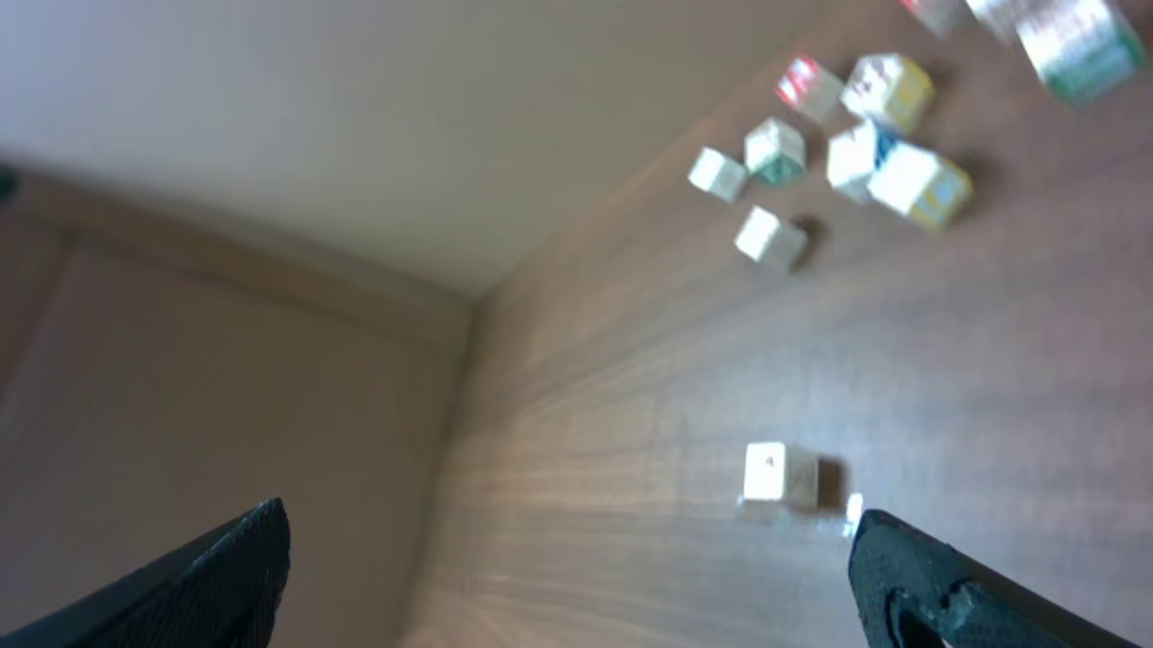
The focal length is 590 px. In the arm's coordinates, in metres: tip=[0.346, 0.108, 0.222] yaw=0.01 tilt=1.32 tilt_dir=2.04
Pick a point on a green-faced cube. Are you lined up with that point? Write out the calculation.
Green-faced cube: at (1078, 38)
Where the gripper would land if lowered vertically: right of the image
Error right in the image ≈ 0.081 m (measured parallel to the ground, though from here the point appears left of the landing spot)
Error up in the image ≈ 0.227 m
Image right, in the arm's axes = (cos(yaw), sin(yaw)) = (cos(0.01), sin(0.01)) = (1.000, 0.010)
Image up, in the arm's axes = (-sin(yaw), cos(yaw)) = (-0.010, 1.000)
Move = error right · image right + error up · image up = 0.081 · (1.000, 0.010) + 0.227 · (-0.010, 1.000) = (0.079, 0.228) m
Goal = tip + move = (0.346, 0.108) + (0.079, 0.228) = (0.425, 0.336) m
Length of the move = √(0.079² + 0.228²) = 0.241 m
Lined up (within 0.02 m)? 0.241 ≥ 0.02, so no
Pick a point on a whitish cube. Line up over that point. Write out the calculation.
Whitish cube: at (717, 177)
Where the gripper would land if lowered vertically: right of the image
Error right in the image ≈ -0.131 m
Error up in the image ≈ 0.352 m
Image right, in the arm's axes = (cos(yaw), sin(yaw)) = (cos(0.01), sin(0.01)) = (1.000, 0.010)
Image up, in the arm's axes = (-sin(yaw), cos(yaw)) = (-0.010, 1.000)
Move = error right · image right + error up · image up = -0.131 · (1.000, 0.010) + 0.352 · (-0.010, 1.000) = (-0.135, 0.351) m
Goal = tip + move = (0.346, 0.108) + (-0.135, 0.351) = (0.211, 0.459) m
Length of the move = √((-0.135)² + 0.351²) = 0.376 m
Lined up already (within 0.02 m)? 0.376 ≥ 0.02, so no
